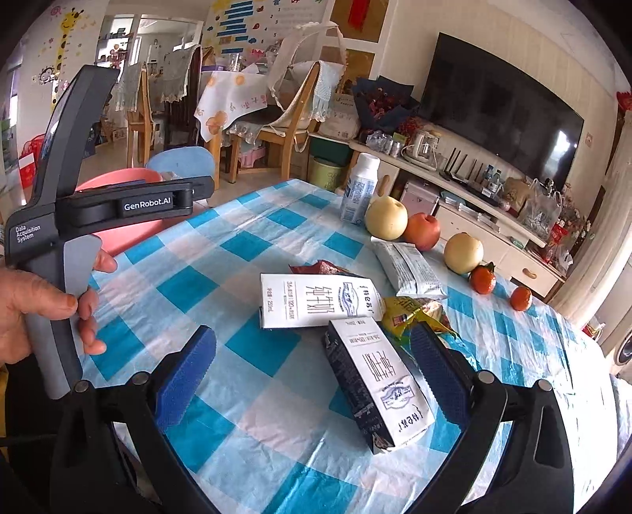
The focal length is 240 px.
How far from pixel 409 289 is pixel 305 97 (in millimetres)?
1262

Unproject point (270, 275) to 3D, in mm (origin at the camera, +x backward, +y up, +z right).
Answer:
(-234, -17, -41)

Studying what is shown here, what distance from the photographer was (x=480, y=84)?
0.967 metres

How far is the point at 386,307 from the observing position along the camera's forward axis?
275 mm

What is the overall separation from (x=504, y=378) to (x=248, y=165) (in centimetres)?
196.4

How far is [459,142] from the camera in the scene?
1.286 m

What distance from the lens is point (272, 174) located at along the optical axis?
1863 mm

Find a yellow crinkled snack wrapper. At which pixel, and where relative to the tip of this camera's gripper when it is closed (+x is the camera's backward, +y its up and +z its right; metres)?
(415, 312), offset (-0.115, -0.023, 0.112)

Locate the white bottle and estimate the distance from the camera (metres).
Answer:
(358, 190), 0.425 metres

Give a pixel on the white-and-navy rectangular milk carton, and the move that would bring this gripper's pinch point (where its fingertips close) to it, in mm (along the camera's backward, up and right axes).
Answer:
[379,384], offset (-47, -68, 55)

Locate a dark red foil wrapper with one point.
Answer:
[316,269]

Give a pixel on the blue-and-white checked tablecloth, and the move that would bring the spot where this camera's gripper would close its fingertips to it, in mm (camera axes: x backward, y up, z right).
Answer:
(253, 245), offset (-213, 55, -86)

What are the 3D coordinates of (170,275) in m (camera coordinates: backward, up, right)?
(-0.258, -0.021, -0.173)

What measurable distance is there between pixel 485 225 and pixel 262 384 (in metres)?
1.545

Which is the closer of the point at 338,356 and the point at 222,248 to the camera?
the point at 338,356

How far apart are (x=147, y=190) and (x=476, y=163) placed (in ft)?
5.970

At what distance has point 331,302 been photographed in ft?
0.797

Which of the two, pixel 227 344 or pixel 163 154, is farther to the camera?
pixel 163 154

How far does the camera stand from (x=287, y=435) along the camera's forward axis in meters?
0.156

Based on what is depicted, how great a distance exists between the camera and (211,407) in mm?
159

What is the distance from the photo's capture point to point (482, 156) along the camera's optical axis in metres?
1.251

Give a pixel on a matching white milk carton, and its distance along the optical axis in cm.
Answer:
[320,303], 23.8 cm

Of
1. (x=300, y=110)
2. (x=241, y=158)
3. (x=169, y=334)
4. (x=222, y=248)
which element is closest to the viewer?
(x=169, y=334)
